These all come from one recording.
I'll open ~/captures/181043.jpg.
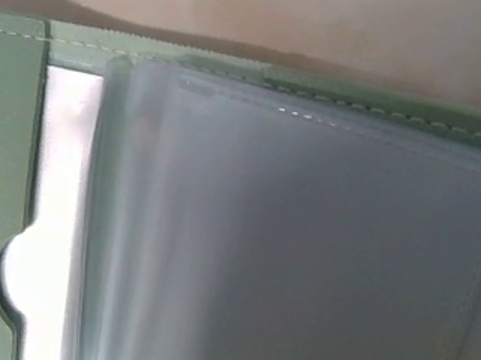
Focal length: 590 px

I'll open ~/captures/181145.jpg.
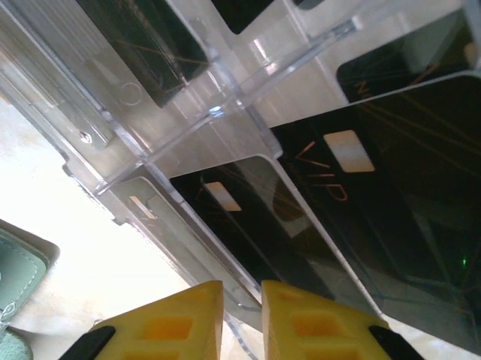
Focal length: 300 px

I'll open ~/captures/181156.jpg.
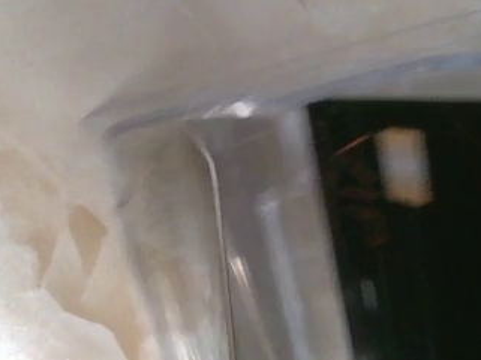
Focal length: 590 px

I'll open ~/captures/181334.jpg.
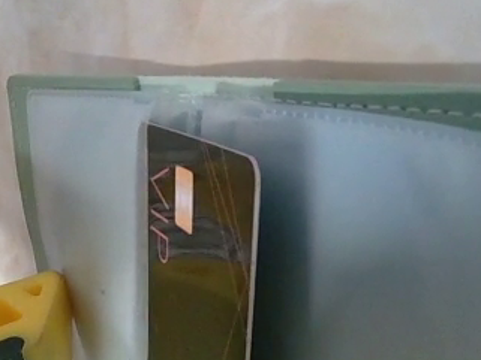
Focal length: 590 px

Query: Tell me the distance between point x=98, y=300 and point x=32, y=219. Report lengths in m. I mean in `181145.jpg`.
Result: ~0.046 m
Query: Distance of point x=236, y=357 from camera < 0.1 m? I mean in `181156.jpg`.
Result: no
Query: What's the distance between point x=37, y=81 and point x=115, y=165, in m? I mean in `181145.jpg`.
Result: ~0.041 m
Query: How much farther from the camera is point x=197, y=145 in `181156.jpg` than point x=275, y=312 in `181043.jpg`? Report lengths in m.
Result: 0.033 m
